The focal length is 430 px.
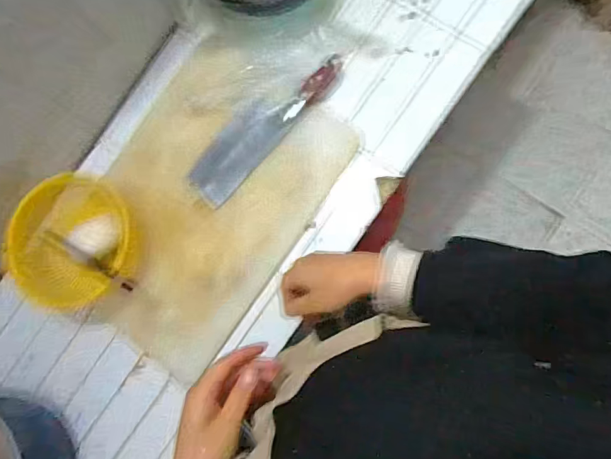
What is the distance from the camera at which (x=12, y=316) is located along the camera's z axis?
745 mm

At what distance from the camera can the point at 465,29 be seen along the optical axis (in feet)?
2.222

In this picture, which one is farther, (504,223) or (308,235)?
(504,223)

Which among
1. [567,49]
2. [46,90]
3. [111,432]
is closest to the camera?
[46,90]

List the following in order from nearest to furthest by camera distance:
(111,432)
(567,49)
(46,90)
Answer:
(46,90) < (111,432) < (567,49)

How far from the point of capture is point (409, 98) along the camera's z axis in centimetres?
68.6

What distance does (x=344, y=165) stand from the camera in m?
0.691

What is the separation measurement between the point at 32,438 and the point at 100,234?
363 mm

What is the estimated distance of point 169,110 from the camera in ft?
2.359

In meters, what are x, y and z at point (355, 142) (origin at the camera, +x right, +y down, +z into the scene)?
(0.081, -0.141, 0.691)

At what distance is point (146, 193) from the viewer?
689 millimetres

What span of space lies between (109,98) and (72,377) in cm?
47.1

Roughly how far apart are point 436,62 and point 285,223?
351 millimetres

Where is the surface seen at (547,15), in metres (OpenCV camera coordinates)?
(0.749, -0.663, 1.330)

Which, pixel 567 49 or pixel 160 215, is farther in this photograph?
pixel 567 49

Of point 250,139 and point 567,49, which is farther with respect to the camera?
point 567,49

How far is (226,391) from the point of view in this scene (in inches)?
16.10

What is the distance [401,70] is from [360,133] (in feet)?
0.401

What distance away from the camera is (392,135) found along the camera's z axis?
68.5 centimetres

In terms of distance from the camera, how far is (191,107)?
71.2 cm

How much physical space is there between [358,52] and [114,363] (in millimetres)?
652

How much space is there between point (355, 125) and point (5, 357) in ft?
2.356

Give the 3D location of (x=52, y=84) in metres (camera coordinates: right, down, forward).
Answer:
(-0.372, -0.214, 0.632)
